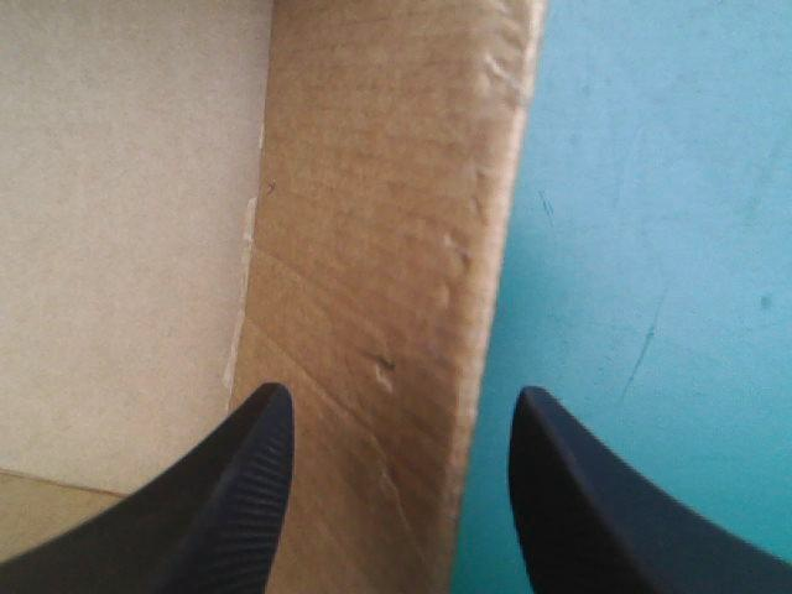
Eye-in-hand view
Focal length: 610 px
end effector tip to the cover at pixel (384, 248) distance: 3.6 cm
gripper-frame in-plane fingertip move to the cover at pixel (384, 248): left 0.3 cm / up 3.5 cm
